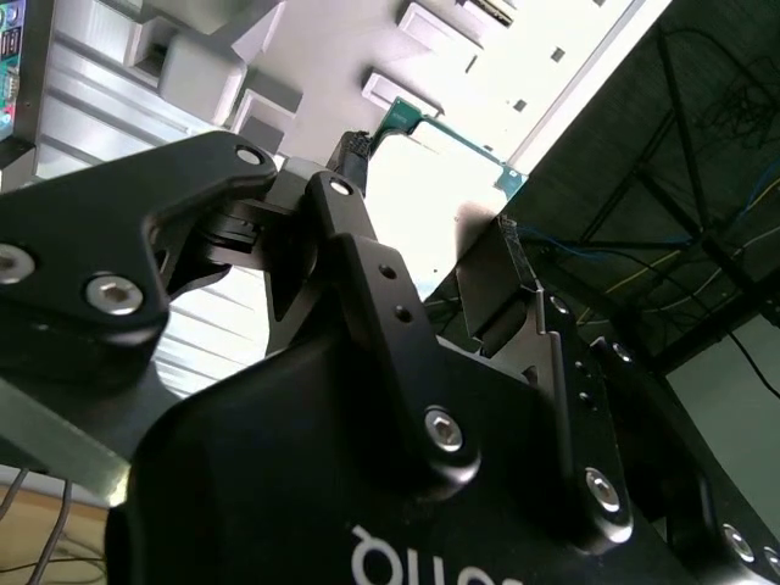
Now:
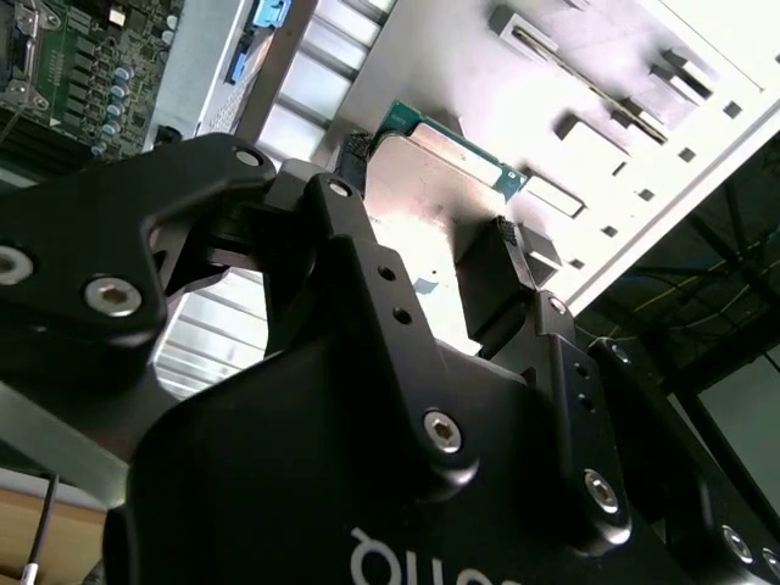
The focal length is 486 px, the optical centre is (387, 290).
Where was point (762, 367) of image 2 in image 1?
[730, 349]
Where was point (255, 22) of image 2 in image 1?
out of view
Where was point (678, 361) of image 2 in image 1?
[652, 346]
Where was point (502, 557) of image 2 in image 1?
on the gripper
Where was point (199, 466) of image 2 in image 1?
on the gripper
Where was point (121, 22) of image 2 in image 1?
out of view
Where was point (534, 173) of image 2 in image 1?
[382, 72]
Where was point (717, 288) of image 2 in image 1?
[690, 269]
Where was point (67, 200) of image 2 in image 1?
on the gripper
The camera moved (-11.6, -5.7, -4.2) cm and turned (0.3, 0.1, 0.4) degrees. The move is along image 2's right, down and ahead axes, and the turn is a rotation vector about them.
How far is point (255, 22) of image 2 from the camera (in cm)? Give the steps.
In image 1: out of view, so can't triangulate
Depth ≈ 18.1 cm
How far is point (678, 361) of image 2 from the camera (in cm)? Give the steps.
In image 1: (652, 346)
Lens distortion: small
Without the rotation = (652, 346) rotated by (-0.3, -0.1, -0.4) degrees = (651, 347)
Parallax in x = 651 - 678 = -27 px
Pixels from centre = 651 - 387 = 264 px
Depth = (focal length × move right - pixels from centre × move ahead) / parallax = (486 × (-11.6) - 264 × (-4.2)) / (-27) = (-5637.6 - (-1108.8)) / (-27) = -4528.8 / (-27) = 167.7 cm
